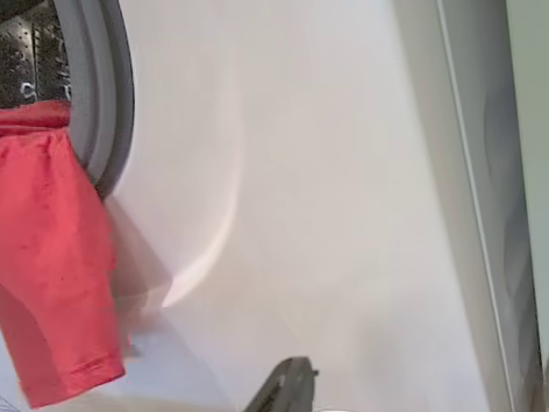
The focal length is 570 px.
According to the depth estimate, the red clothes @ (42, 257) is 0.372 metres from the camera.
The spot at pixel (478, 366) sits 0.316 metres from the camera.
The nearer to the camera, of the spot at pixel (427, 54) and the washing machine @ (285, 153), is the spot at pixel (427, 54).
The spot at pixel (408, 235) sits 0.272 metres from the camera.
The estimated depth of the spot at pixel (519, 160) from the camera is 0.236 metres.
